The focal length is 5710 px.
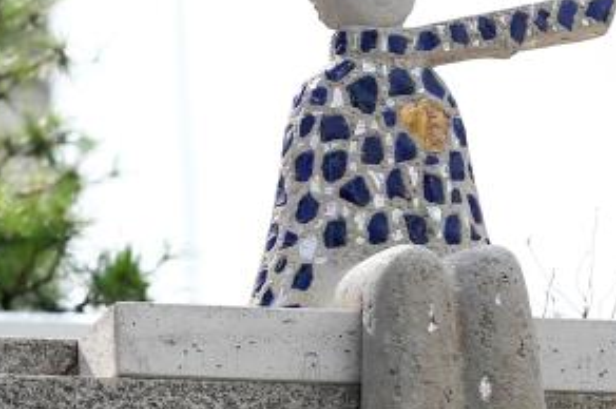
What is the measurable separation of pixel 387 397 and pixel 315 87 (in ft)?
4.40

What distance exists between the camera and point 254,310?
9992mm

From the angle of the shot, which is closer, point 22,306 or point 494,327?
point 494,327

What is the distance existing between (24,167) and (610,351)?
1062 centimetres

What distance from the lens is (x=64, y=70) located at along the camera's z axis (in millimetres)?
20337

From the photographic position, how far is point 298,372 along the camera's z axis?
10.0m

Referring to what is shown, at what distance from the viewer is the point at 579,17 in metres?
11.0

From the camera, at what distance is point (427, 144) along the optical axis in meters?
10.9

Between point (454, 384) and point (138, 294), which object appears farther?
point (138, 294)

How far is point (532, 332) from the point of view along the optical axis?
395 inches

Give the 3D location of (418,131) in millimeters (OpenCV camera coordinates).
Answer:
(213, -140, 10984)

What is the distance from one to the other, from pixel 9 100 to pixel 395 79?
941 cm

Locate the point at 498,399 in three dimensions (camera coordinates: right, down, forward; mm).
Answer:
(330, 337, 9872)

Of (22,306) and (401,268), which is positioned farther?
(22,306)

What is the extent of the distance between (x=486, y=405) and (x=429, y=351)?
140 mm

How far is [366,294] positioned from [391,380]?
8.9 inches

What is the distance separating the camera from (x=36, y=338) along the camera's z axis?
10.5m

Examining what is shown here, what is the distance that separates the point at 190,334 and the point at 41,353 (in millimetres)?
543

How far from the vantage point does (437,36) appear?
11215mm

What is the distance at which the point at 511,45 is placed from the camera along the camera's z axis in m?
11.1

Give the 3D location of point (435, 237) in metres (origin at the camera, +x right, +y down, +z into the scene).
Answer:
(0.24, 0.06, 10.79)
